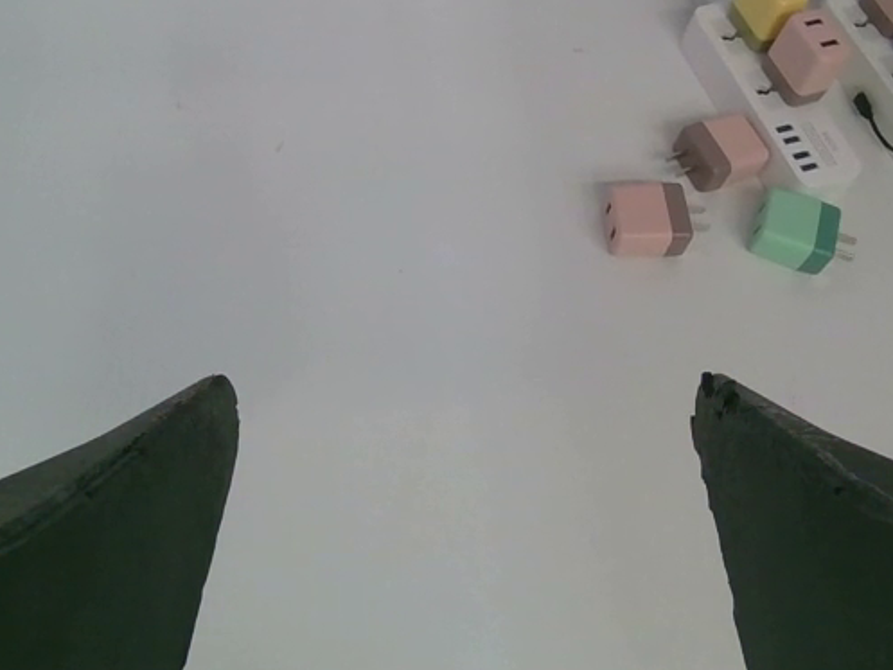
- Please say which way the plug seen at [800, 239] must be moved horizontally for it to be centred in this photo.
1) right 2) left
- 2) left
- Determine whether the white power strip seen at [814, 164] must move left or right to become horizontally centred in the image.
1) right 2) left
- 2) left
